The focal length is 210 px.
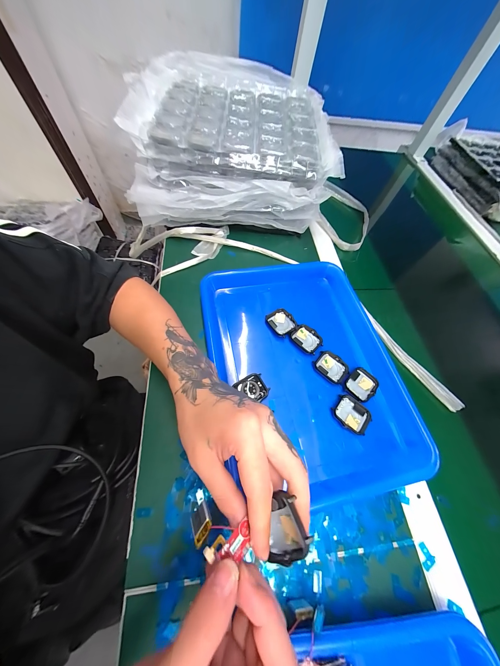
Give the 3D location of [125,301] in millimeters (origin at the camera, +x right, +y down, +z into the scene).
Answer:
(-156, -39, 264)

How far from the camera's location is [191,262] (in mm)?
382

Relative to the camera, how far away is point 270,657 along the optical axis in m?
0.11

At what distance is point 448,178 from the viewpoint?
598mm

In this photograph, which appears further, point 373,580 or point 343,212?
point 343,212

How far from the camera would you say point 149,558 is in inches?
8.31

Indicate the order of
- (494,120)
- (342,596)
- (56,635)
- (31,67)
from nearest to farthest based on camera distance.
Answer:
(342,596) → (56,635) → (31,67) → (494,120)

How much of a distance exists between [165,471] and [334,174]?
49.5 centimetres

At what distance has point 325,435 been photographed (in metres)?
0.27

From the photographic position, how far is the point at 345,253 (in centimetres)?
45.6

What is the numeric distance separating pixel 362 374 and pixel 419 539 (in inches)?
7.30

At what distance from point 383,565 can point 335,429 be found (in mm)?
133

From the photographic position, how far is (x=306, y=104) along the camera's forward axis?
1.421 feet

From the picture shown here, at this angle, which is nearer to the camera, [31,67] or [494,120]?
[31,67]

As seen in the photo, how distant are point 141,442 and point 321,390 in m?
0.24

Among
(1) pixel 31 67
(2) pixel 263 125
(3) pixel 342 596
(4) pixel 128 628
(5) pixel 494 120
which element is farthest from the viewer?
(5) pixel 494 120

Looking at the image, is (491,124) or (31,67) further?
(491,124)

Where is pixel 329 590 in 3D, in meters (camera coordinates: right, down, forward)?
(0.079, 0.255, 0.210)

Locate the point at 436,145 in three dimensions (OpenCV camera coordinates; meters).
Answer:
(0.576, -0.580, 0.657)

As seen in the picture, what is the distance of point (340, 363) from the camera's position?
0.31 meters

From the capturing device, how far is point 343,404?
0.29 metres

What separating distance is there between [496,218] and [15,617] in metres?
1.09
